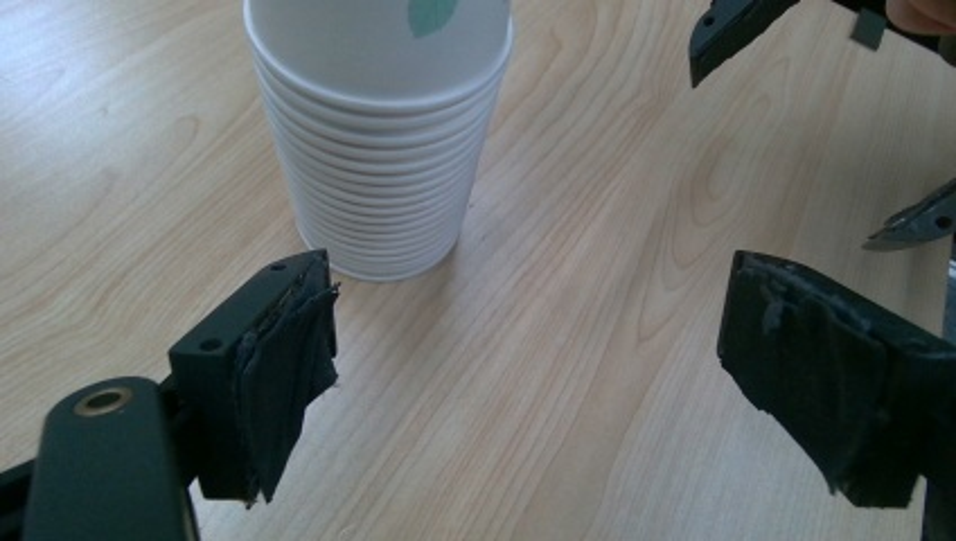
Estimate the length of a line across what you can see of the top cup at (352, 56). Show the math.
Physical size: about 6.3 cm
Edges: (260, 56), (506, 56)
Size in the image = 506 - 260 = 246 px
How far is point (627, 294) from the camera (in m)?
0.218
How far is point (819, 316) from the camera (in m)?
0.075
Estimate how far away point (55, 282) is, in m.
0.179
